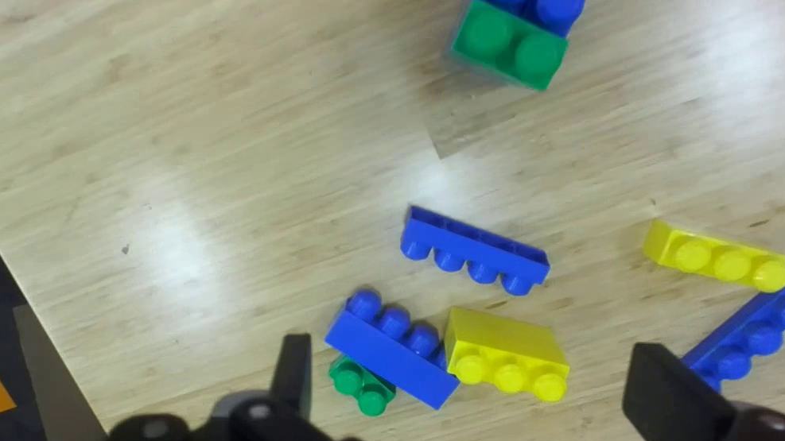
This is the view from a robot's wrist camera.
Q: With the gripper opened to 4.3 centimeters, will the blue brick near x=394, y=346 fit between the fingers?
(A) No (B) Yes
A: (A)
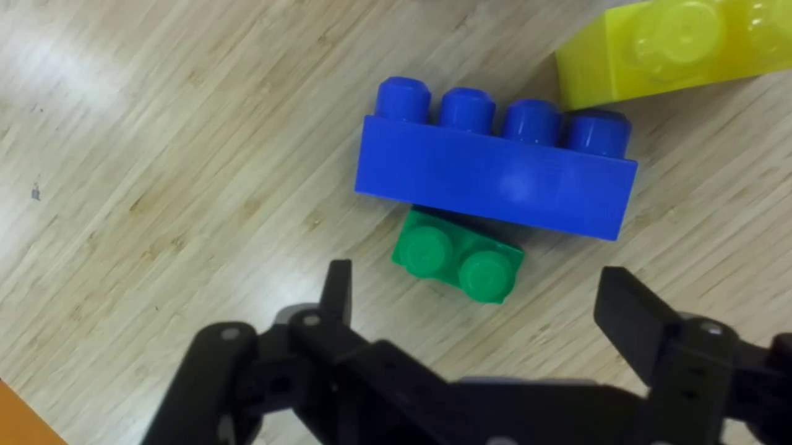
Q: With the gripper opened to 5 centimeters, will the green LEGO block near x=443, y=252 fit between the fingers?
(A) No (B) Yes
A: (B)
